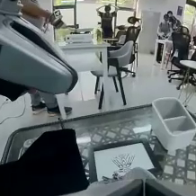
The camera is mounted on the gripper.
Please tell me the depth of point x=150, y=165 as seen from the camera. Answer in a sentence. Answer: The image puts point x=150, y=165 at a depth of 0.8 feet.
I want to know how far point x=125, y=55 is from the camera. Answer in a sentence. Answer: In this image, the depth of point x=125, y=55 is roughly 4.9 feet.
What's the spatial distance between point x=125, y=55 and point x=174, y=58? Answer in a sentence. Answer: Measured point to point, point x=125, y=55 and point x=174, y=58 are 5.3 feet apart.
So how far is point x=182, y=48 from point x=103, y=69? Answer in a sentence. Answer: As the crow flies, point x=182, y=48 to point x=103, y=69 is 6.5 feet.
